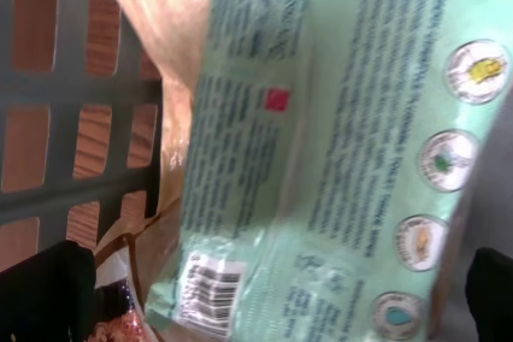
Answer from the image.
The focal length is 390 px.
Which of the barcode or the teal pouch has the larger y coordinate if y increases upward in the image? the teal pouch
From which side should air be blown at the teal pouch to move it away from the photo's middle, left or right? left
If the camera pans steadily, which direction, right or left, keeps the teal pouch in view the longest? right
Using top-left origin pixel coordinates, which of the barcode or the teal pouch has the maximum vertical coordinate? the barcode
